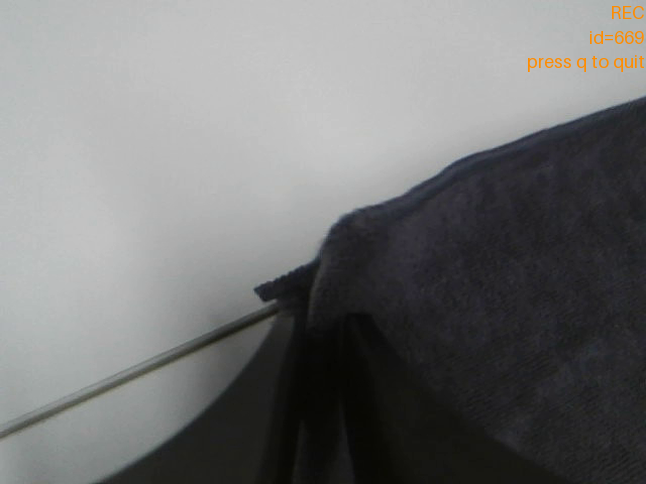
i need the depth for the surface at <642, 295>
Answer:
~19.1 cm
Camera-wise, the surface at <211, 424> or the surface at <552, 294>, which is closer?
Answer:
The surface at <211, 424>
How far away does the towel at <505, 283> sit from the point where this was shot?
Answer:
~18.5 cm
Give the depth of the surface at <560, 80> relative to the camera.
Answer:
~24.3 cm
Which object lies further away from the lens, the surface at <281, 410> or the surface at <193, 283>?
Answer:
The surface at <193, 283>
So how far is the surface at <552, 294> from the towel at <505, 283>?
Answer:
~1.9 cm
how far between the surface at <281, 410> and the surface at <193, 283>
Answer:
~11.0 cm
